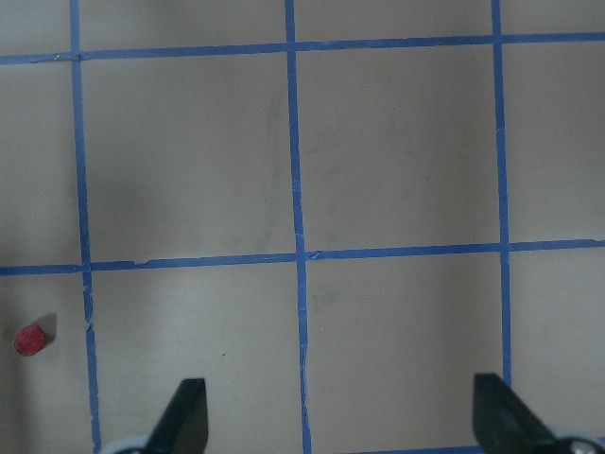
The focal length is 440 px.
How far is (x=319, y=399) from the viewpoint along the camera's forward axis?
20.21 inches

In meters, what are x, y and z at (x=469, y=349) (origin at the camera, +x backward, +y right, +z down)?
(-0.515, 0.195, 0.142)

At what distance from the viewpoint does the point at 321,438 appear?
1.690 ft

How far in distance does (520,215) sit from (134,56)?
47.7 centimetres

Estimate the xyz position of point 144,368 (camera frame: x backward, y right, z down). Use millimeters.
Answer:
(-507, -184, 162)

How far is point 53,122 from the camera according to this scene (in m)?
0.493

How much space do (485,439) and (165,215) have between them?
43.0 cm

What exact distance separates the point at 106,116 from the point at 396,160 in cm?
33.3

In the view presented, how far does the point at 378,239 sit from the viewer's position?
1.666 feet

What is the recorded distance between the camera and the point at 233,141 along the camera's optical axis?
499 millimetres

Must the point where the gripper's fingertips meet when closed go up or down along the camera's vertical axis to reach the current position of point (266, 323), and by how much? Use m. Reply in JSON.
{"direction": "down", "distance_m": 0.053}

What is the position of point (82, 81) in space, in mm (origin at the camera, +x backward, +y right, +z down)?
(-493, -249, -165)

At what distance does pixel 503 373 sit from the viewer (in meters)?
0.517

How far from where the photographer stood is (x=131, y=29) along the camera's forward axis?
0.492 m

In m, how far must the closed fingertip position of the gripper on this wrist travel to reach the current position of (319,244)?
0.348

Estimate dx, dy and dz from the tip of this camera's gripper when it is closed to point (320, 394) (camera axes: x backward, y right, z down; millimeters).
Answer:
(-353, 8, 137)

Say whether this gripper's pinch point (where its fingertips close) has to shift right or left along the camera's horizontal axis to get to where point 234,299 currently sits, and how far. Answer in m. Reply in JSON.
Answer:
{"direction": "left", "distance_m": 0.091}

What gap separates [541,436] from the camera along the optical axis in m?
0.110

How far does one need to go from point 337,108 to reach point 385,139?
0.213 feet

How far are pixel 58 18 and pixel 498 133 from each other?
0.516 metres

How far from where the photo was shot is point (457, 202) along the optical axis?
50.8 centimetres

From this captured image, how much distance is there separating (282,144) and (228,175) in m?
0.071
